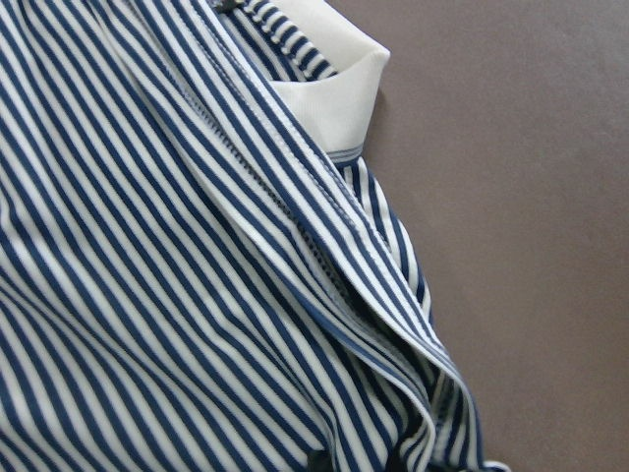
30 centimeters — is the collar near [335, 88] closer than that to the camera? Yes or no?
Yes
how far apart the spot at pixel [524, 233] and the collar near [335, 88]
Answer in centimeters. Number only.
9.3
What's the 3D distance the spot at pixel [584, 259] to the spot at pixel [240, 252]? Answer in centimeters. Number only.
13.1
In three-dimensional space, how far apart are the spot at pixel [166, 442] and the spot at pixel [46, 21]? Answer in centimeters. Number only.
17.6
Depth estimate for the spot at pixel [46, 21], please. Answer in centimeters. Number only.
19.0
